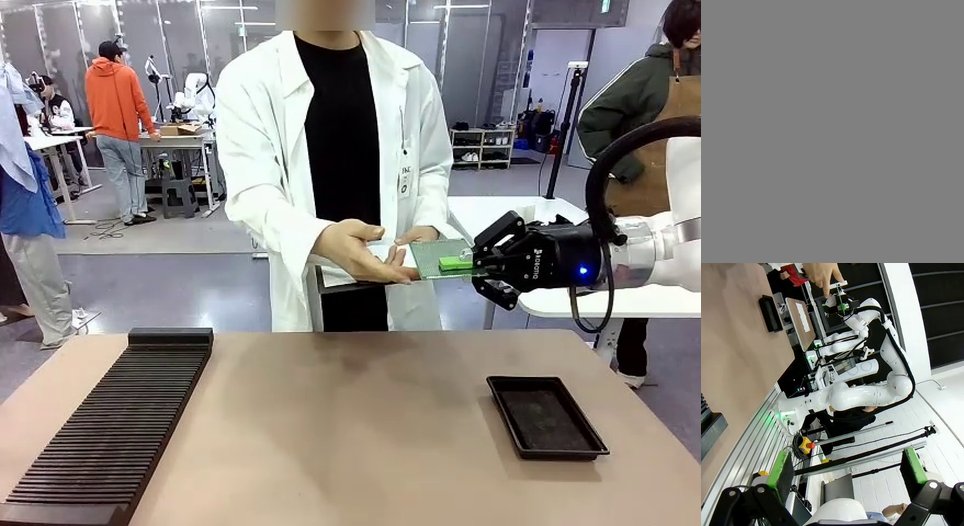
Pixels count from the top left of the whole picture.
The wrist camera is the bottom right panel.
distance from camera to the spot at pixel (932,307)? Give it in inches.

172.7 in

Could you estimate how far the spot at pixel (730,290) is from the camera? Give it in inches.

21.3 in

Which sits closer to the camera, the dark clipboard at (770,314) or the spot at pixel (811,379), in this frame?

the dark clipboard at (770,314)

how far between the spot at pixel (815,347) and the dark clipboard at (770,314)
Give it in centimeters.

163.6 cm

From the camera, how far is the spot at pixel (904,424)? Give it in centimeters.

383.5 cm

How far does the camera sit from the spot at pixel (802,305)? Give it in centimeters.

242.2 cm

